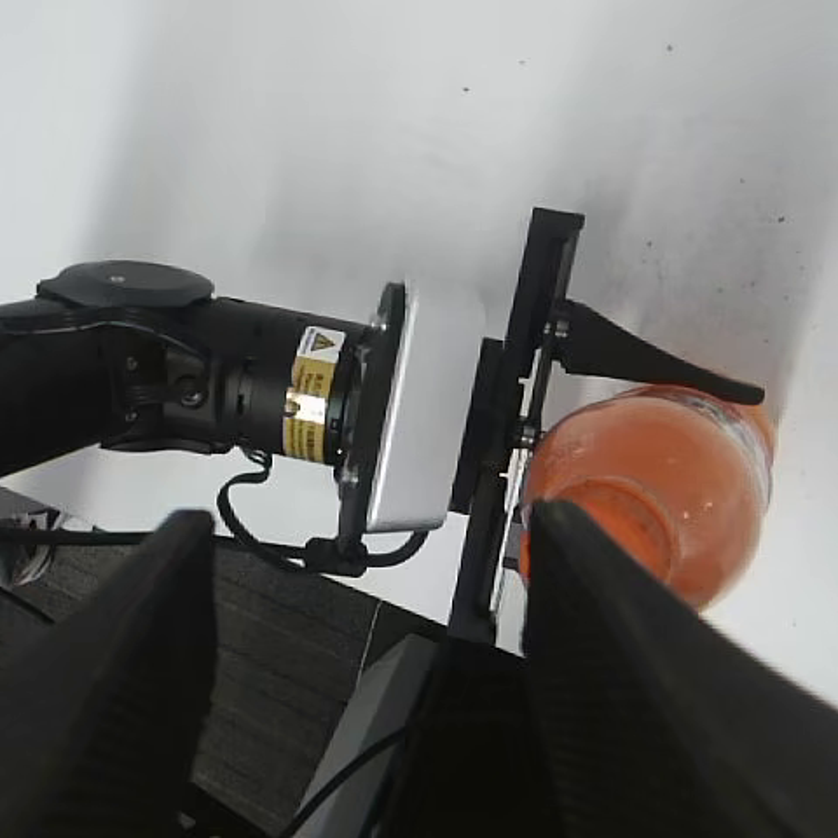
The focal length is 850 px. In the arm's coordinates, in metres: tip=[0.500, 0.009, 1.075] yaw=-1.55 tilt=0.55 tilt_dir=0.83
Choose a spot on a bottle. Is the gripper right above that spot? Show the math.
Bottle: pixel (666, 463)
Where the gripper would land: (545, 455)
Offset right in the image ~ 0.032 m
Offset up in the image ~ 0.001 m
Image right, in the arm's axes = (cos(yaw), sin(yaw)) = (cos(-1.55), sin(-1.55)) = (0.021, -1.000)
Image up, in the arm's axes = (-sin(yaw), cos(yaw)) = (1.000, 0.021)
Move = offset right * image right + offset up * image up = 0.032 * (0.021, -1.000) + 0.001 * (1.000, 0.021) = (0.002, -0.032) m
Target = tip + move = (0.500, 0.009) + (0.002, -0.032) = (0.502, -0.023) m
Length of the move = sqrt(0.002**2 + (-0.032)**2) = 0.032 m
Lined up (within 0.02 m)? 0.032 >= 0.02, so no
